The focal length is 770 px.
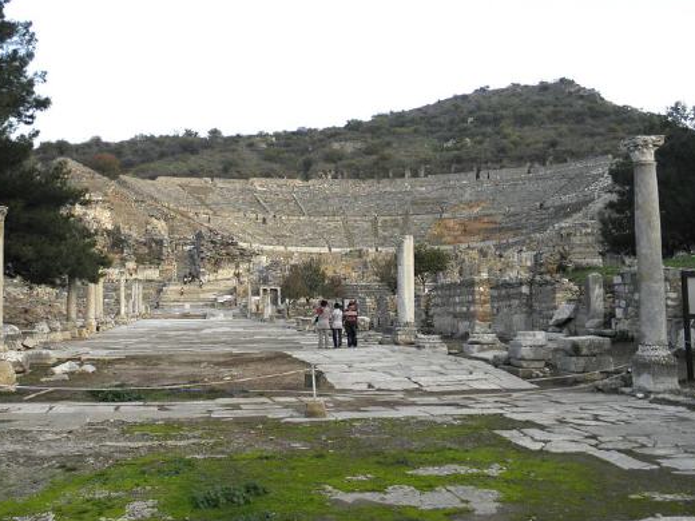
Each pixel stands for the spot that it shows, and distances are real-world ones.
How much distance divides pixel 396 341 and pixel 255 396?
9430 mm

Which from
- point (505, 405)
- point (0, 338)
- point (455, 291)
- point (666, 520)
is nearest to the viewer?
point (666, 520)

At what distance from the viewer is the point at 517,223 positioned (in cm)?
7141

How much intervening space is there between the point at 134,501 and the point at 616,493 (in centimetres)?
320

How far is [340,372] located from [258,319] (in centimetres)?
2907

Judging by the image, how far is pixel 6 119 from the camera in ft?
70.7

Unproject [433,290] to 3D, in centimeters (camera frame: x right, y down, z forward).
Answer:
(312, 109, 2802)

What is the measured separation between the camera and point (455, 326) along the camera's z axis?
24.9m

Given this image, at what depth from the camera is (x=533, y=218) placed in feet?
232

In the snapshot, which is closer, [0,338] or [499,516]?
[499,516]

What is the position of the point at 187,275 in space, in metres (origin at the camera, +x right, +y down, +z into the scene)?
(-14.35, 1.38, 68.97)

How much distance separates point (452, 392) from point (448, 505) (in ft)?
22.8

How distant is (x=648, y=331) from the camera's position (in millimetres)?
11013

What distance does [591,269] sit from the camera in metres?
24.1

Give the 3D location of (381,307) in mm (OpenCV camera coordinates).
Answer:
(1332, 1856, 30274)

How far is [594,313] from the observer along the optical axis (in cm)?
1827

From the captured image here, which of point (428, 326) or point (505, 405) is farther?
point (428, 326)

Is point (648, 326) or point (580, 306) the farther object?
point (580, 306)

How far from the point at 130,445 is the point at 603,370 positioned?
8.21 meters

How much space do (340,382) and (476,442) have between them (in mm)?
5594

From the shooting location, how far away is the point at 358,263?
64187mm

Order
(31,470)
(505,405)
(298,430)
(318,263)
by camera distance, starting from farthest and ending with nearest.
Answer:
(318,263), (505,405), (298,430), (31,470)

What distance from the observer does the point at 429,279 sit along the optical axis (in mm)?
43438
